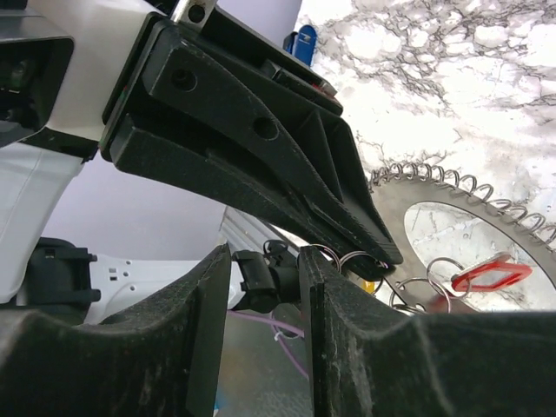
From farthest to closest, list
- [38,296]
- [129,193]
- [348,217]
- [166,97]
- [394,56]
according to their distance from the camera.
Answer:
[129,193] > [394,56] > [38,296] > [348,217] > [166,97]

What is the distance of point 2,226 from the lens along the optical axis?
9.41 inches

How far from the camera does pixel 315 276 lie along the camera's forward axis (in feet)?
0.34

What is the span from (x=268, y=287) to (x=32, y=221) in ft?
1.03

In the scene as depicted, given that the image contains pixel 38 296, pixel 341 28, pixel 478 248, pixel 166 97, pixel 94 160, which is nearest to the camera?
pixel 166 97

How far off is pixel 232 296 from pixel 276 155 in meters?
0.37

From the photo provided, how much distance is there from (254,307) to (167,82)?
0.43 meters

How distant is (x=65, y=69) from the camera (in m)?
0.12

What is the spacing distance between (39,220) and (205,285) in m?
0.22

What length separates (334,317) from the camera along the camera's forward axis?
75 mm

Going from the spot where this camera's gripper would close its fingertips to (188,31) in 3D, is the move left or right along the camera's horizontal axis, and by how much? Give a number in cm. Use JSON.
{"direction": "left", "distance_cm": 2.5}

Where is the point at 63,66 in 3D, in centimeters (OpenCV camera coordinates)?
(-7.5, -5.0, 11.7)

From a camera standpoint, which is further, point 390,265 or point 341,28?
point 341,28

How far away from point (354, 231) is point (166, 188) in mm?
627

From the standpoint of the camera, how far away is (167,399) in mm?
66

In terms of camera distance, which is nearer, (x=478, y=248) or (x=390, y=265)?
(x=390, y=265)

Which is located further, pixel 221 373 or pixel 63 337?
pixel 221 373

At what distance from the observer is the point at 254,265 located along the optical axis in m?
0.51

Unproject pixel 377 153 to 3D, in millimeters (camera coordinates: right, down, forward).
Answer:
(141, -82, 493)

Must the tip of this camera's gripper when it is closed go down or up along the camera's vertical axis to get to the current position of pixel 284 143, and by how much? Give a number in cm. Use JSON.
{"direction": "up", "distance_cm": 4.3}

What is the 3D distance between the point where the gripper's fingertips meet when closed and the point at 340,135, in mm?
72

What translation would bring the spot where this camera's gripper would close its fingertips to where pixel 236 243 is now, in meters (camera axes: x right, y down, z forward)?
(-0.089, 0.057, 0.616)

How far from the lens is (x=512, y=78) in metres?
0.36

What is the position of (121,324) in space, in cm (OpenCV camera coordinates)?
(-3.2, 2.3, 6.8)

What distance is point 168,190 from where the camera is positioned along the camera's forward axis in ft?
2.33

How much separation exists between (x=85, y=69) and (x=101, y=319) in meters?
0.32

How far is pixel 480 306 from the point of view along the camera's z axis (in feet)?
1.22
